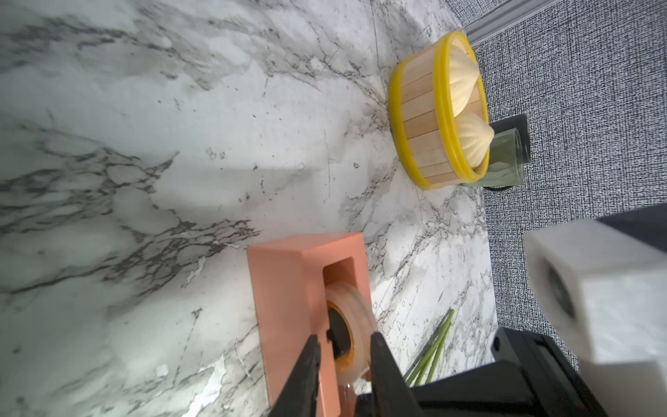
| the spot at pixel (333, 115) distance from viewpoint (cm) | 19.4 |
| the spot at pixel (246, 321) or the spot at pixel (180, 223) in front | spot at pixel (180, 223) |
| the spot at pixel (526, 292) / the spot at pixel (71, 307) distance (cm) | 76.0 |
